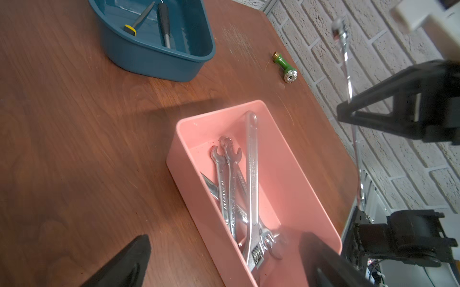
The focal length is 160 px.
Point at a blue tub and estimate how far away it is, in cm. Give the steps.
Location: (139, 53)
Edges: (101, 40), (213, 40)
Span in the image = 213 - 101 = 112 px
Real span ≈ 15.5 cm
Depth = focal length * real span / span in the image = 160 * 15.5 / 112 = 22.1 cm
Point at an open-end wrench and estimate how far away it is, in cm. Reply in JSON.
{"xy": [219, 159], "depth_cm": 25.7}
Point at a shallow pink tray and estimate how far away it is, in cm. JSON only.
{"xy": [291, 208], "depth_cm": 26.3}
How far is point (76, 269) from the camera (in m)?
0.142
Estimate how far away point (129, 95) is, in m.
0.223
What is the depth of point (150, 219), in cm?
18.4
